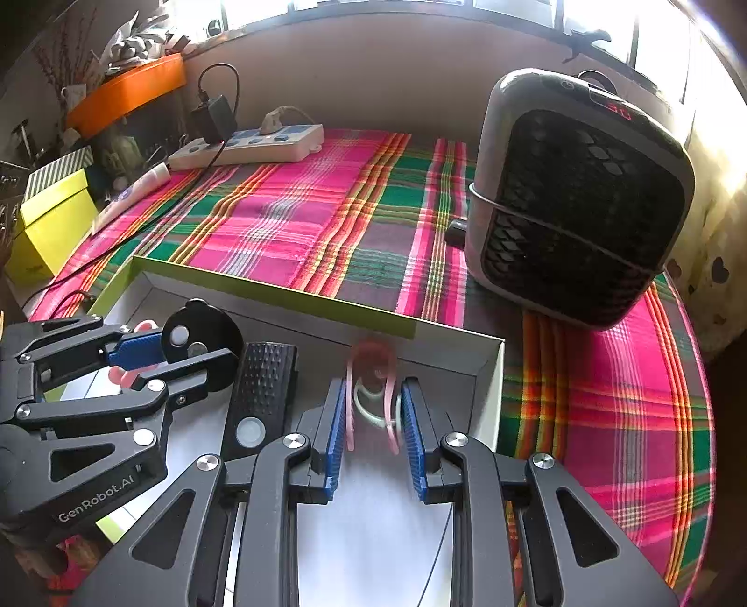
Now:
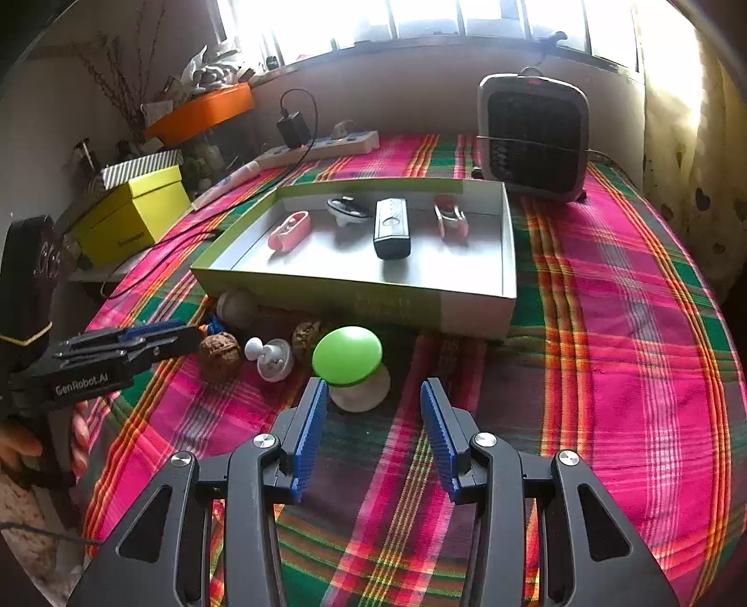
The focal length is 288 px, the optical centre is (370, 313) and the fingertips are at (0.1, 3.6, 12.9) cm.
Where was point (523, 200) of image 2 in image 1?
[526, 312]
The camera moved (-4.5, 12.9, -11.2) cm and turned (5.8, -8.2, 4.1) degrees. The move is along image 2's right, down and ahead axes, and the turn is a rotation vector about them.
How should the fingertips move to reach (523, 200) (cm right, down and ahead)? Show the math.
Match in image 1: (526, 312)
Lens distortion: too large to triangulate
Estimated depth: about 25.2 cm
Right of the camera: about 15.9 cm
Down from the camera: about -11.8 cm
From the fingertips = (right, down, depth) - fingertips = (15.9, -11.8, 25.2) - (0.1, 3.6, 12.9) = (15.8, -15.4, 12.3) cm
Between the fingers? no
